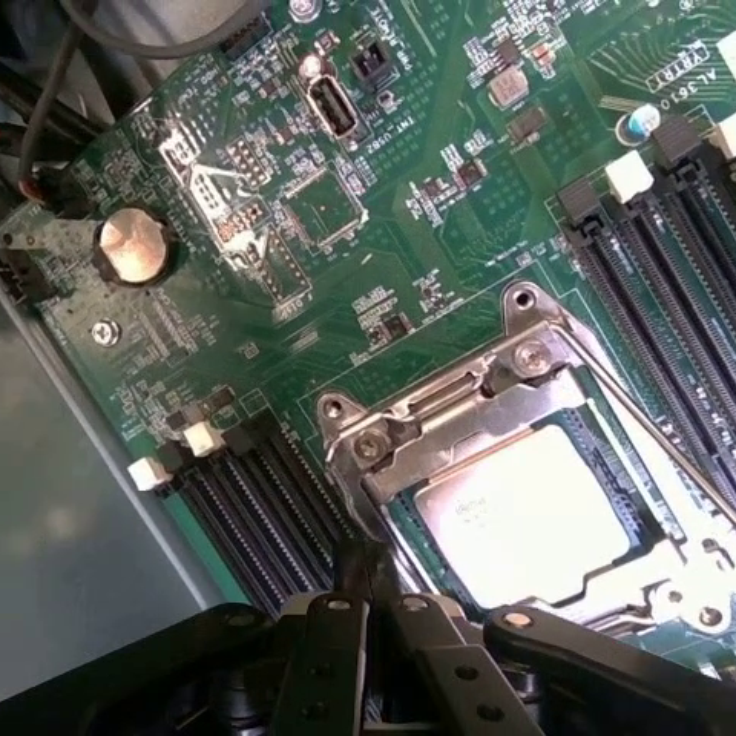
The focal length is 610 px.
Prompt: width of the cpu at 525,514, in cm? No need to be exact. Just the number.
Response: 4

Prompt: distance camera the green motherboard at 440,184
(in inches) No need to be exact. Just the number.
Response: 6

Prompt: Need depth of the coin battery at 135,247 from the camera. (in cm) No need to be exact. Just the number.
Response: 16

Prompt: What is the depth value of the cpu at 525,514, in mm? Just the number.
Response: 152

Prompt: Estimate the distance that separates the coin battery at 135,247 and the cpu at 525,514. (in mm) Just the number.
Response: 124

